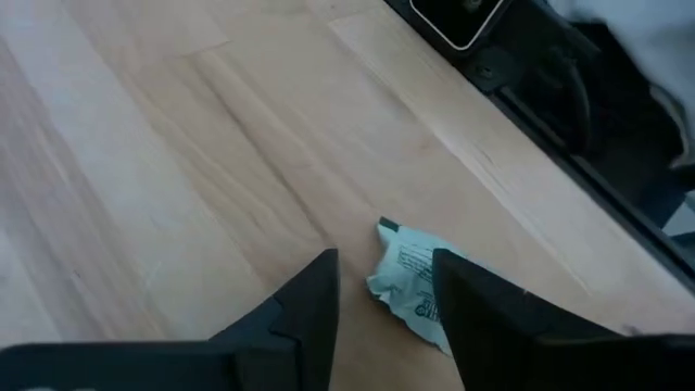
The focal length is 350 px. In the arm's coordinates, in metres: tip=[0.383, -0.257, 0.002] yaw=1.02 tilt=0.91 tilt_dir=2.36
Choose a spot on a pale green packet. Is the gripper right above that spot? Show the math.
Pale green packet: at (399, 284)
Spot straight below the gripper: (375, 268)
Gap right in the picture ≈ 0.008 m
Gap up in the picture ≈ -0.004 m
Picture right, in the arm's axes = (cos(yaw), sin(yaw)) = (cos(1.02), sin(1.02)) = (0.523, 0.852)
Picture up, in the arm's axes = (-sin(yaw), cos(yaw)) = (-0.852, 0.523)
Move = gap right × picture right + gap up × picture up = 0.008 × (0.523, 0.852) + (-0.004) × (-0.852, 0.523) = (0.008, 0.005) m
Goal = tip + move = (0.383, -0.257) + (0.008, 0.005) = (0.391, -0.252) m
Length of the move = √(0.008² + 0.005²) = 0.009 m
Lined up (within 0.02 m)? 0.009 < 0.02, so yes
